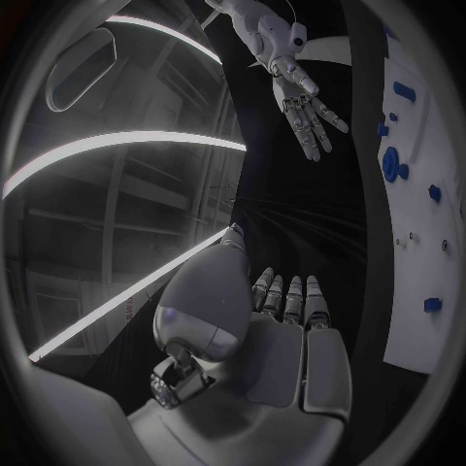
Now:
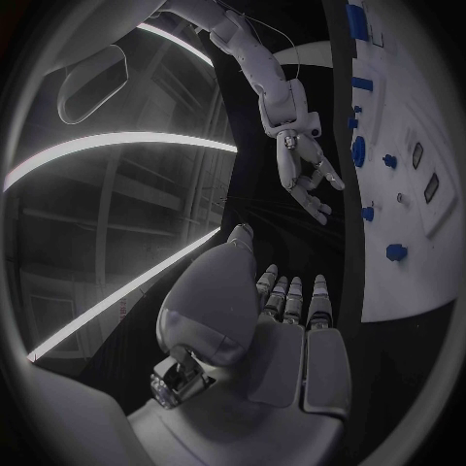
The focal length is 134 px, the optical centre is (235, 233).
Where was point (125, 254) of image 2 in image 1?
[132, 254]
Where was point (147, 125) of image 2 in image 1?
[153, 124]
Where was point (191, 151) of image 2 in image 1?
[199, 150]
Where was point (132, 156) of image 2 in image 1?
[139, 155]
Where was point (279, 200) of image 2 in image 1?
[290, 202]
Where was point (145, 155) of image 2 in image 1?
[151, 154]
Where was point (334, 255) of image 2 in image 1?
[347, 263]
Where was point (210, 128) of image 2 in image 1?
[217, 126]
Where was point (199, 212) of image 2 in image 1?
[207, 211]
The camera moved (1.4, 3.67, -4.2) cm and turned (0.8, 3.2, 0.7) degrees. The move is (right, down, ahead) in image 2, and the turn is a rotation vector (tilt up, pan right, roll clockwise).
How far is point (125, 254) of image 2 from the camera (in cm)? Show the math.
Same point in image 1: (132, 254)
Lens distortion: too large to triangulate
Depth ≈ 177.6 cm
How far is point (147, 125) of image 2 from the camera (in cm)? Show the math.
Same point in image 1: (153, 124)
Lens distortion: too large to triangulate
Depth ≈ 153.0 cm
